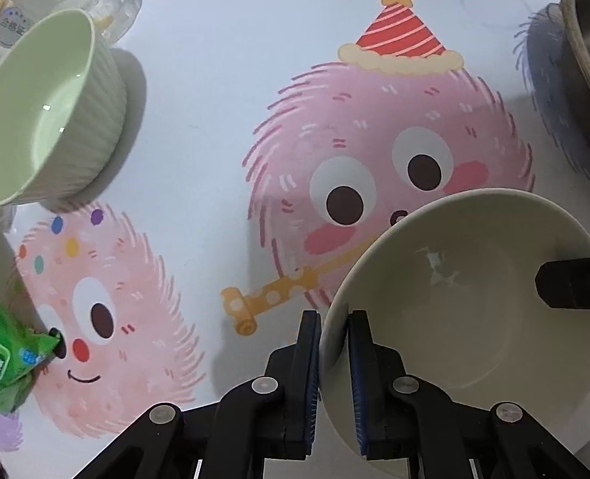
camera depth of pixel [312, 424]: 7.4 centimeters
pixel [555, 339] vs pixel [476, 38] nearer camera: pixel [555, 339]
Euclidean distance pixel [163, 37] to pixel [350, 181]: 16.2 centimeters
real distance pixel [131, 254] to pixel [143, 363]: 6.4 centimeters
